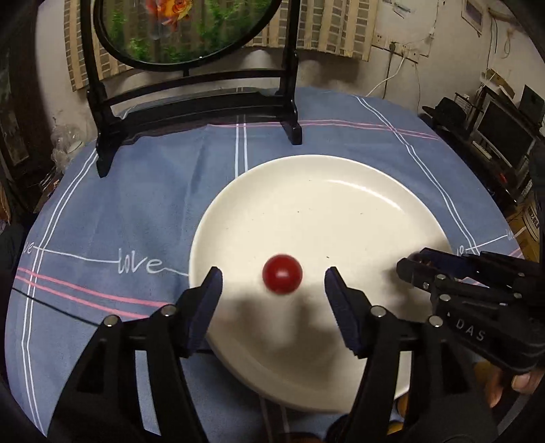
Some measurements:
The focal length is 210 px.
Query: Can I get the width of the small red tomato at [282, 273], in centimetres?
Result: About 3.0 cm
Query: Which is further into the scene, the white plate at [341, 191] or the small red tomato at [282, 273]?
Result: The white plate
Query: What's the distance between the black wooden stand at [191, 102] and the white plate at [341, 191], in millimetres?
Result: About 279 mm
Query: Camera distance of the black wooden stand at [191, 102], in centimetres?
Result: About 29.8 cm
